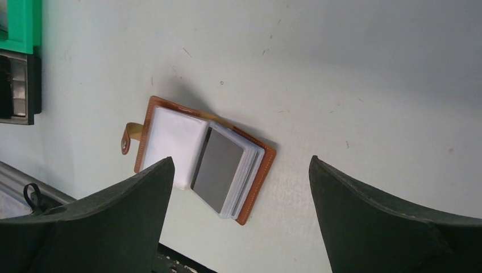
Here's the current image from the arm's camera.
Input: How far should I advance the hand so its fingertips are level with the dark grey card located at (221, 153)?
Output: 7.2 cm
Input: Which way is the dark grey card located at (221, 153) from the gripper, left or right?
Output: left
